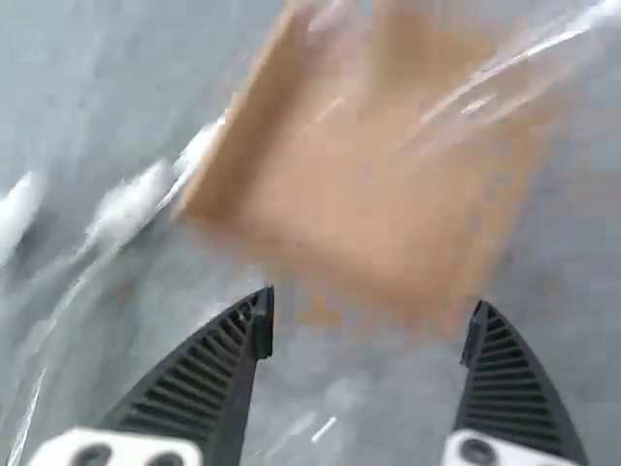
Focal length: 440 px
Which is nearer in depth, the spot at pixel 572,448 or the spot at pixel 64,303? spot at pixel 572,448
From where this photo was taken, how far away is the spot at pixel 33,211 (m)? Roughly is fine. 0.29
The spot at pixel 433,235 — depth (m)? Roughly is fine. 0.28
